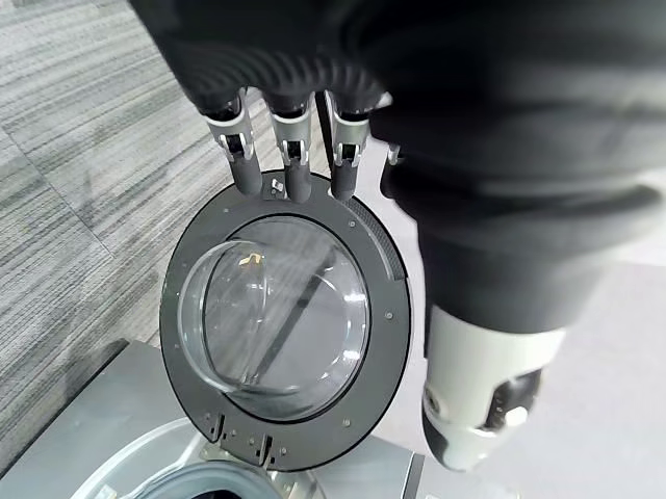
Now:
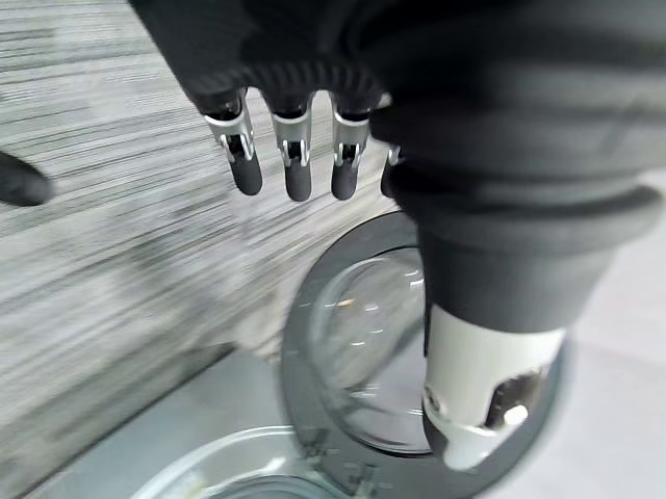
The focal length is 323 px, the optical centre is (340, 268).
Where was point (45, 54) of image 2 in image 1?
out of view
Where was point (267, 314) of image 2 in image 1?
[154, 298]
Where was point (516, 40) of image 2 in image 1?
on the gripper
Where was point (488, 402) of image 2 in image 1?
on the gripper
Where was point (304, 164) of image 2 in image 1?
on the gripper
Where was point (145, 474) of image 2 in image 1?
out of view
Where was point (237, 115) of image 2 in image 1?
on the gripper
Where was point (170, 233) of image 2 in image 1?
out of view
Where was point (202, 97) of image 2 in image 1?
on the gripper
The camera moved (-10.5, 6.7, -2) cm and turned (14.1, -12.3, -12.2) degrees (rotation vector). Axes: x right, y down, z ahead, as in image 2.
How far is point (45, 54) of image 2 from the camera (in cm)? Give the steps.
Same point in image 1: out of view, so can't triangulate
Depth by eye ~ 43.2 cm
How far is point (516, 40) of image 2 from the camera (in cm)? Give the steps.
Same point in image 1: it moves with the camera, so can't triangulate
Depth by eye ~ 4.9 cm
